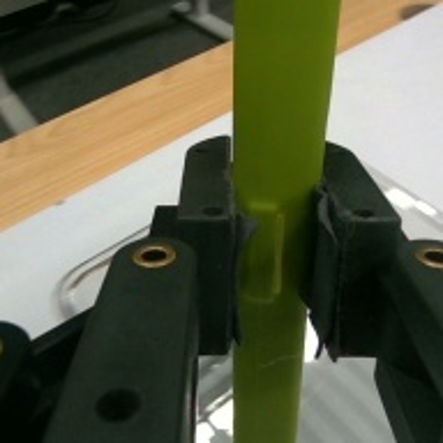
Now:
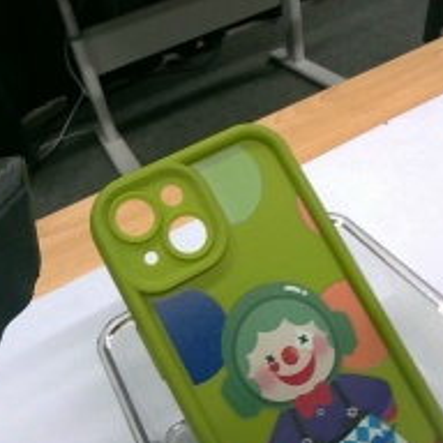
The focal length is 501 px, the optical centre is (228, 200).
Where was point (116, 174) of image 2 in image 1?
[9, 133]
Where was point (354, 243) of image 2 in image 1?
hidden
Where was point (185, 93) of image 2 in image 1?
[83, 46]
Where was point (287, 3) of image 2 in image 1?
out of view
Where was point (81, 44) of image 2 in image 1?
out of view
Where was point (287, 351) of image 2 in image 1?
hidden
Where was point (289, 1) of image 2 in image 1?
out of view
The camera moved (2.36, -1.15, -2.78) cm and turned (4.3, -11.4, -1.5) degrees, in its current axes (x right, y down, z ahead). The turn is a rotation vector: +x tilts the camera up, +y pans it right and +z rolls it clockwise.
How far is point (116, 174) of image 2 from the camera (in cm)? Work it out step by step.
Match in image 1: (9, 133)
Lens distortion: small
With the camera's turn undone = (9, 133) rotated by (-4.3, 11.4, 1.5) degrees = (122, 170)
Disparity in x = 122 - 116 = 6 px, too small to triangulate
Depth by eye ≈ 158.1 cm
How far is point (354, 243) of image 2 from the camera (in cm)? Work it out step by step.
Match in image 1: hidden, so can't triangulate
Depth by eye ≈ 27.6 cm
